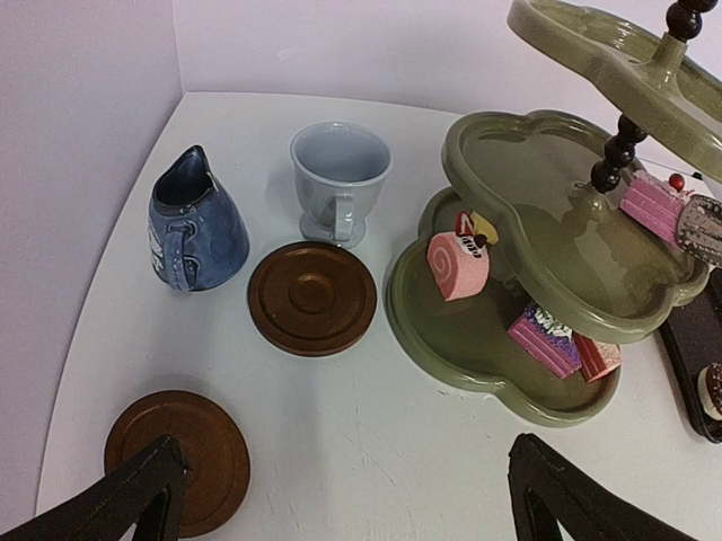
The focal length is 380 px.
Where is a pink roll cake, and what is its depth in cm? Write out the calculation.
Position in the image: (457, 262)
Edges: (451, 233), (467, 296)
Apparent span = √((467 - 451)² + (296 - 233)²) = 65 px
Actual span ≈ 5.8 cm
Depth = focal length · actual span / apparent span = 380 · 5.8 / 65 = 33.9 cm
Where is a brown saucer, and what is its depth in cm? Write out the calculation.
Position in the image: (311, 292)
Edges: (248, 299), (376, 299)
Apparent span = 376 - 248 = 128 px
Actual span ≈ 10.8 cm
Depth = focal length · actual span / apparent span = 380 · 10.8 / 128 = 32.1 cm
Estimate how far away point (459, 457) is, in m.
0.262
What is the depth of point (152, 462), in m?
0.076
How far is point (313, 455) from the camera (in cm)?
25.2
